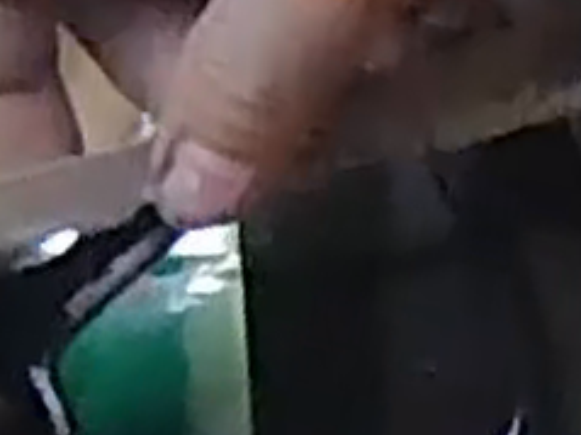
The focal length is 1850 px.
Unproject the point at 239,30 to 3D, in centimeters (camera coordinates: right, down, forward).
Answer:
(-0.7, -2.6, 26.0)

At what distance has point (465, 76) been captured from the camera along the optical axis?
0.928ft

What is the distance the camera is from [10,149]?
0.292 m

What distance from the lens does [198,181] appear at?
27.5cm

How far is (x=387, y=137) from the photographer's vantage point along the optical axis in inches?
11.27

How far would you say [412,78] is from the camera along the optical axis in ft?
0.931

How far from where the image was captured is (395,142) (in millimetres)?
286

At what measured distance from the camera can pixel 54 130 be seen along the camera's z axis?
0.293 metres

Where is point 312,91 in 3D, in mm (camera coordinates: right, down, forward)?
(3, -18, 259)

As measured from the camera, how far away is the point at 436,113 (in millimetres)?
284

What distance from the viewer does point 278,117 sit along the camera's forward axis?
26.2 centimetres
